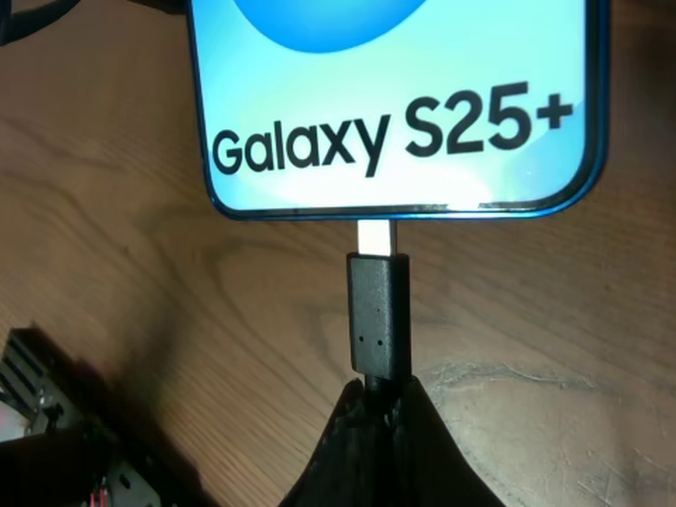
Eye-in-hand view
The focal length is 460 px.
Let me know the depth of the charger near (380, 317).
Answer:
8.7 centimetres.
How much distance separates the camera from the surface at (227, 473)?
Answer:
34.7 centimetres.
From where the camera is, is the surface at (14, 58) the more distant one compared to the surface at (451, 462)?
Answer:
Yes.
